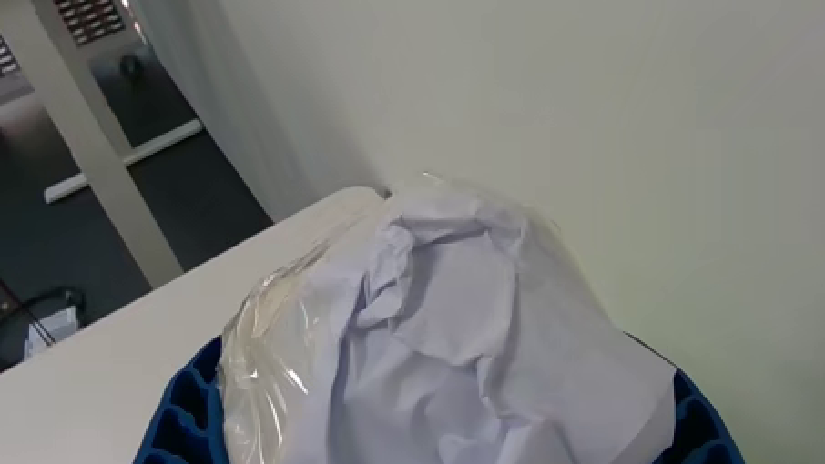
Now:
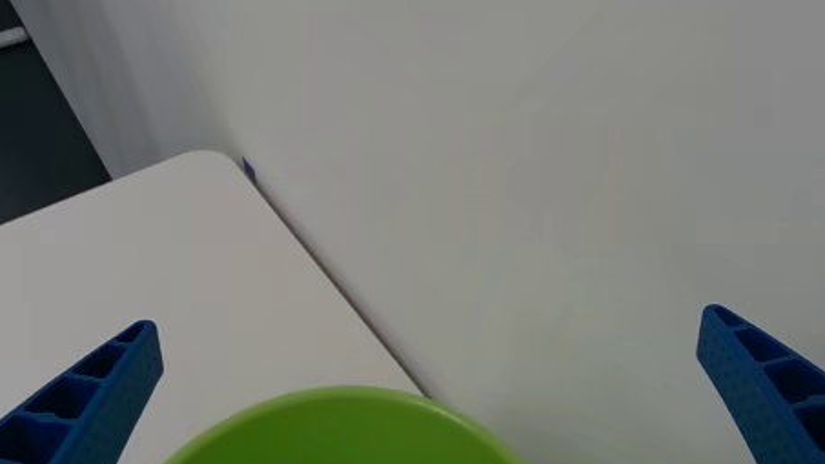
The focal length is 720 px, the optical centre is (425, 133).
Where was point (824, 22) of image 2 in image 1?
out of view
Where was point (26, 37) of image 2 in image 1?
[201, 127]
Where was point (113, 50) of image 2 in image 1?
[270, 117]
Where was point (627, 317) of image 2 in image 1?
[704, 247]
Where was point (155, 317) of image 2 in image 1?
[324, 327]
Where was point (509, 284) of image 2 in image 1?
[610, 244]
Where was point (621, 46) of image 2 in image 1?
[642, 6]
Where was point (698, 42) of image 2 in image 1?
out of view
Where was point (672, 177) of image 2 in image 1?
[705, 108]
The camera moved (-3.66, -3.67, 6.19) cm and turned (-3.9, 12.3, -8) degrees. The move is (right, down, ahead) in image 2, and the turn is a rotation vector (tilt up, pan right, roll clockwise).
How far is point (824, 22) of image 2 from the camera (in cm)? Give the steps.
Same point in image 1: out of view, so can't triangulate
Depth ≈ 19.8 cm
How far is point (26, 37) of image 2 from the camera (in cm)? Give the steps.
Same point in image 1: (201, 127)
Lens distortion: small
Corrected for the turn = (201, 127) rotated by (3.9, -12.3, 8) degrees = (22, 29)
Disparity in y = 29 − 37 = -8 px, too small to triangulate
Depth ≈ 235.7 cm
